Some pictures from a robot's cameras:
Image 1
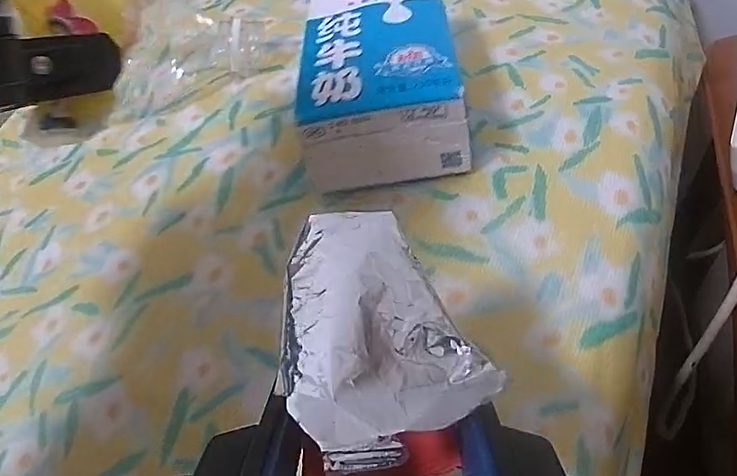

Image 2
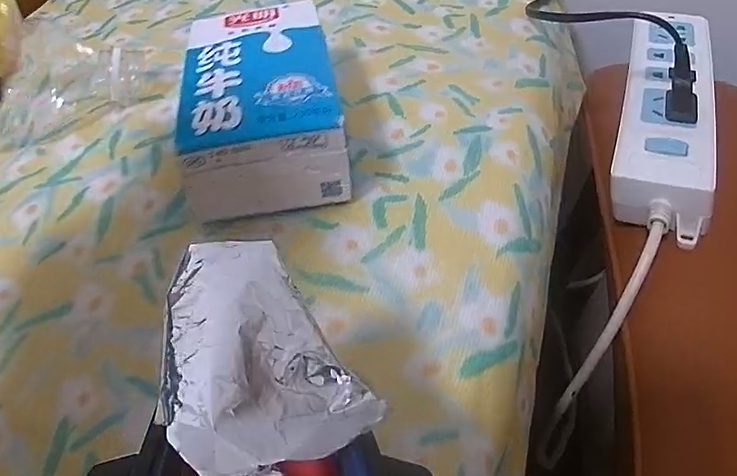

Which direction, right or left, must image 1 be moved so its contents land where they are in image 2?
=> left
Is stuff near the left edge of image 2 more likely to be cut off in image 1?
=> no
